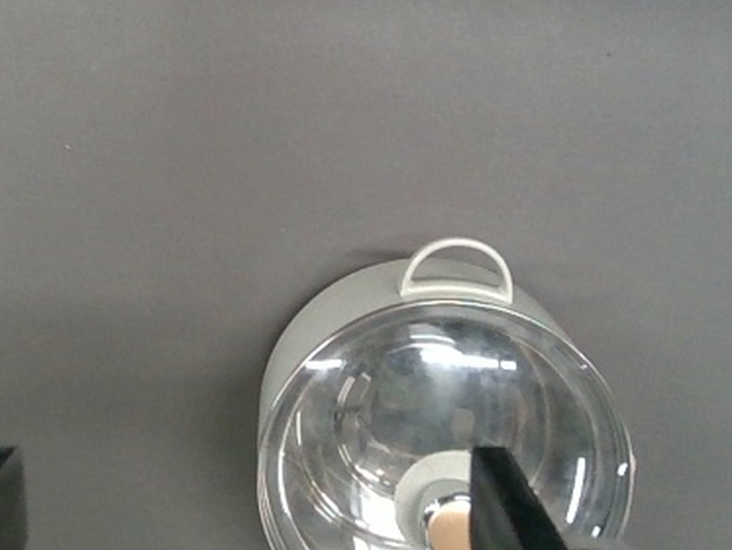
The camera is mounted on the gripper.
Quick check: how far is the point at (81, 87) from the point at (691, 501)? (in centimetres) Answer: That's roughly 60.0cm.
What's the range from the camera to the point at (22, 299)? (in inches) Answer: The camera is 23.2in from the point at (22, 299).
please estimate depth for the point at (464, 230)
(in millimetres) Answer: The depth is 611mm.
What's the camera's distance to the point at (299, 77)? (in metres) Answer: The camera is 0.573m from the point at (299, 77).
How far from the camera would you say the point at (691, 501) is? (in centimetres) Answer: Depth: 67.7cm.
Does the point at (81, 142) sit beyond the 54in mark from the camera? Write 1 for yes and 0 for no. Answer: 0
